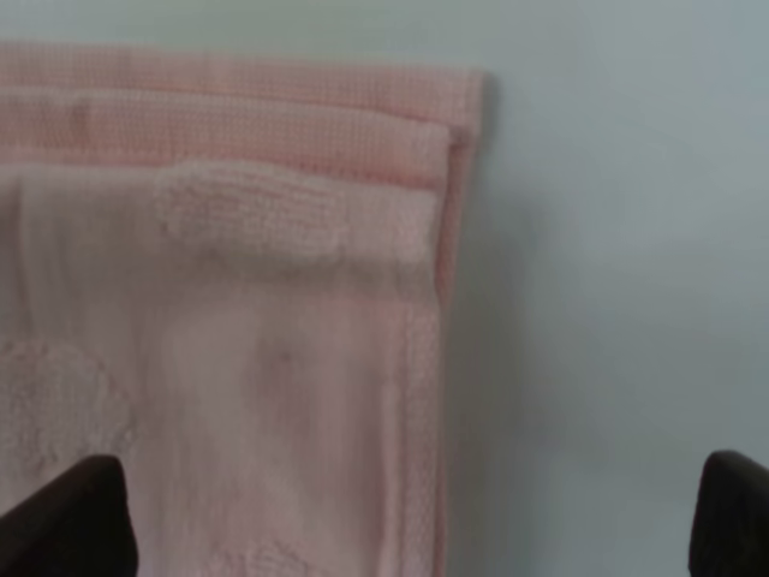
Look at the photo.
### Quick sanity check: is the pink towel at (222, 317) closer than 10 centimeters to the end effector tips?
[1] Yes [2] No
[1]

